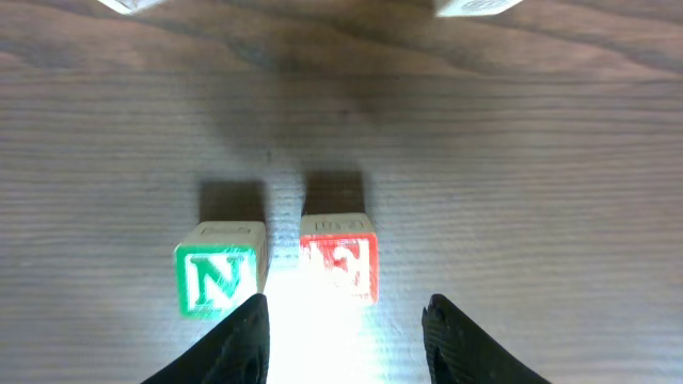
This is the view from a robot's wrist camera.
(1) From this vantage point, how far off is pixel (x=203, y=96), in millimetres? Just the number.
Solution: 145
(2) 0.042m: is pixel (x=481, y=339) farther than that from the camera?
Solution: yes
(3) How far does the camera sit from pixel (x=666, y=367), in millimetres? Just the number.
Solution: 199
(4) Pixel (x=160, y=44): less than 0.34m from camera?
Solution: yes
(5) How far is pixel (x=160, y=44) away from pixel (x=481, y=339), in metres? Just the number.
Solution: 0.153
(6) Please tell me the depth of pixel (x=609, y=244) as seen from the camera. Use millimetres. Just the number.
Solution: 179
